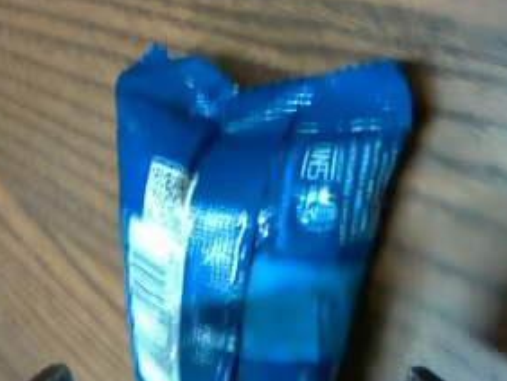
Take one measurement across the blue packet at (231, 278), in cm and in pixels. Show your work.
Actual span ≈ 4.5 cm
Opposite edges: (126, 278), (362, 278)
Span in the image = 362 - 126 = 236 px
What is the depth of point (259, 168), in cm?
9.8
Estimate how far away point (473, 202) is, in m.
0.099
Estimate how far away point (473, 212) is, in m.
0.100
